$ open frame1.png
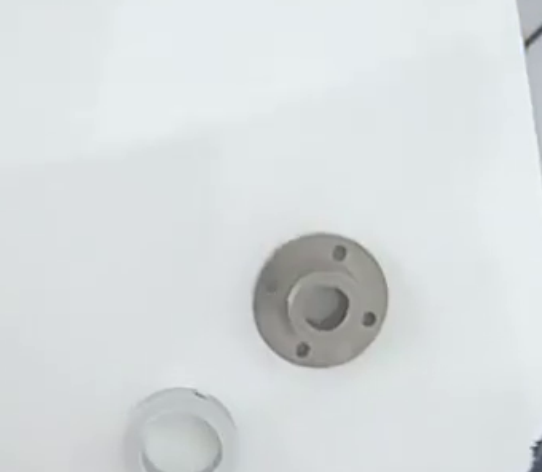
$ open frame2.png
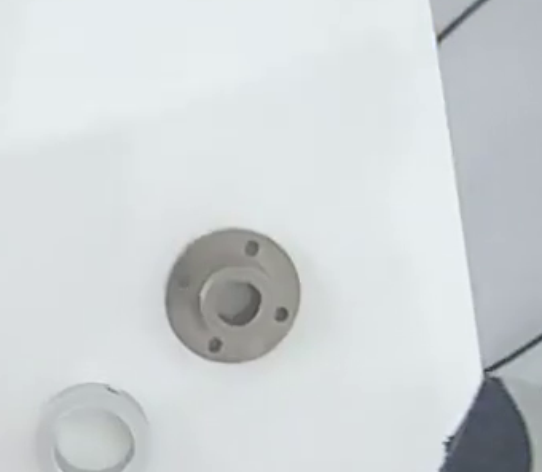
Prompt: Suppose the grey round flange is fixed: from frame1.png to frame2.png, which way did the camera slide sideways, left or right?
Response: right

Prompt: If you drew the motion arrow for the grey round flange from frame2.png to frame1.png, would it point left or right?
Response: right

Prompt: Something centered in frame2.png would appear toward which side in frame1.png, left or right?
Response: right

